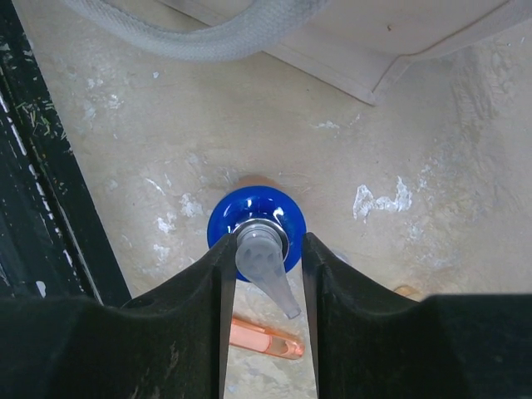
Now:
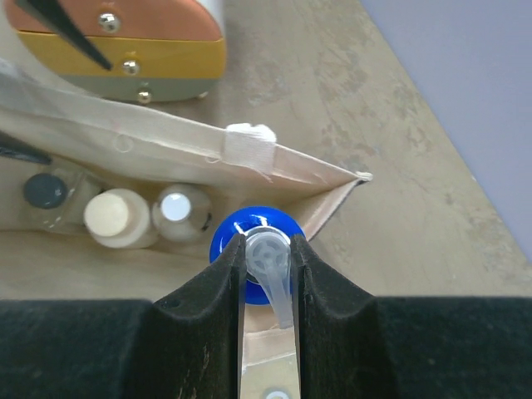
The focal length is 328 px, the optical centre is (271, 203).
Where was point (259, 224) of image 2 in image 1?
moved
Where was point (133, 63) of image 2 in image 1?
out of view
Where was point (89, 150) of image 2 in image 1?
out of view
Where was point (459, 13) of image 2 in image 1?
out of view
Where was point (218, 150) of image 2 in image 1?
out of view
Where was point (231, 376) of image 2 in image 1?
on the gripper
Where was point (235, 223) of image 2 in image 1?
moved
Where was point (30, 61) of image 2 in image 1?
out of view
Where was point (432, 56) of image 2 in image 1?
out of view
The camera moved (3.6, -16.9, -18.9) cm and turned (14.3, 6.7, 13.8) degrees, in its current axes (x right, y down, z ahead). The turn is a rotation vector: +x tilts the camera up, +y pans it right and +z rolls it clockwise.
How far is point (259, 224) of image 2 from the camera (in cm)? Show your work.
Match in image 1: it moved, so can't triangulate
Estimated depth ≈ 17.1 cm
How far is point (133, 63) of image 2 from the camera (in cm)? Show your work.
Match in image 1: out of view, so can't triangulate
Estimated depth ≈ 39.1 cm
